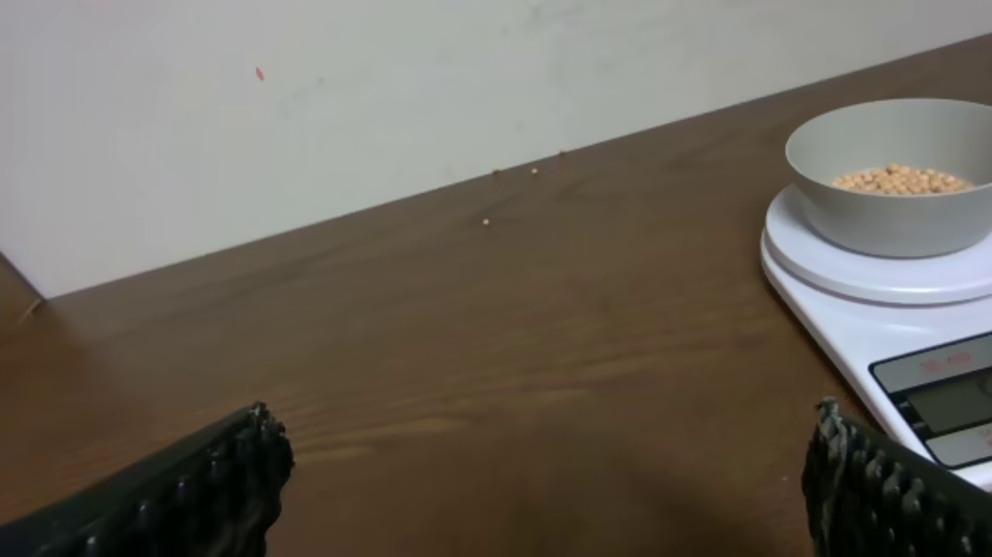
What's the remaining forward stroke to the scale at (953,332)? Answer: 5.9 in
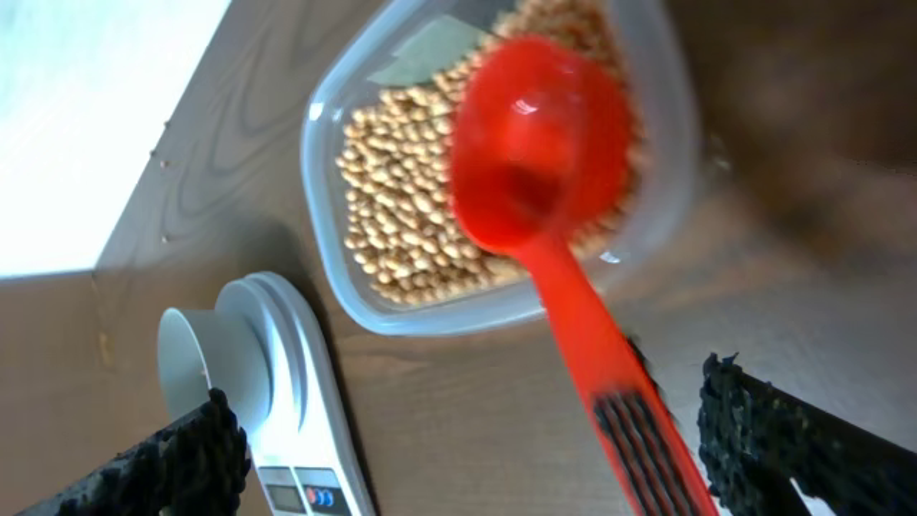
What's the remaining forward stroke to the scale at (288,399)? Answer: 7.4 in
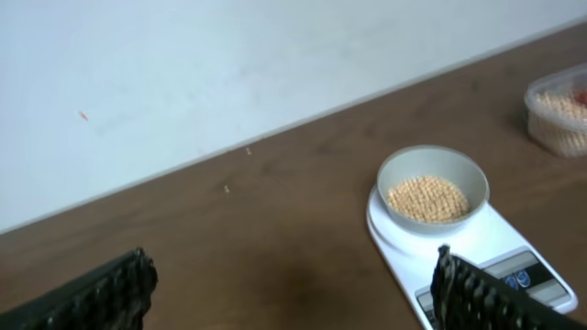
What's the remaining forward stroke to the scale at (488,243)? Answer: 7.7 in
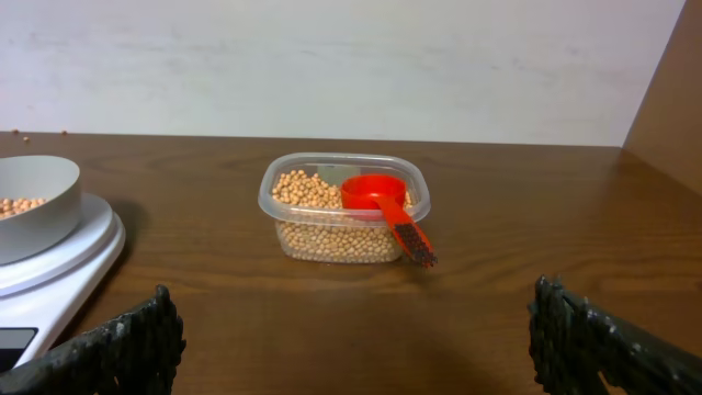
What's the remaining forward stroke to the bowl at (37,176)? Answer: 9.3 in
